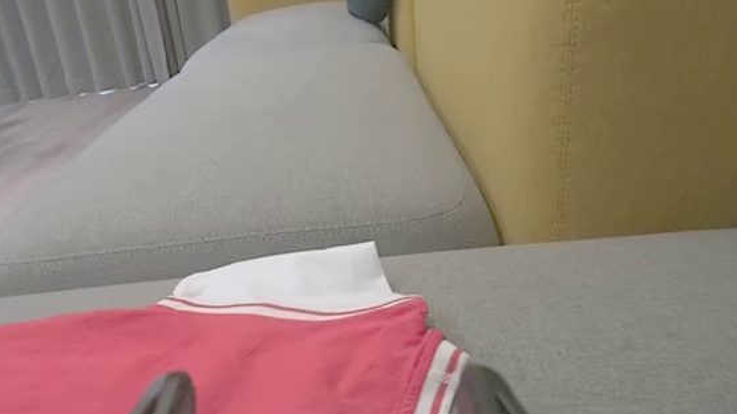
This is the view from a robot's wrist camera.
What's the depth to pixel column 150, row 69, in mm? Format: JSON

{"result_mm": 3768}

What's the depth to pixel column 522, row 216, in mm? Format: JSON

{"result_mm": 644}

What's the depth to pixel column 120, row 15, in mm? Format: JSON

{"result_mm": 3694}

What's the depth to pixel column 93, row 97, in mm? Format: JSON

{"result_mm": 3658}

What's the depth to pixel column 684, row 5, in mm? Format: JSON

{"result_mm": 525}

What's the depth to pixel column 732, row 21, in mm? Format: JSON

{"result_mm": 526}

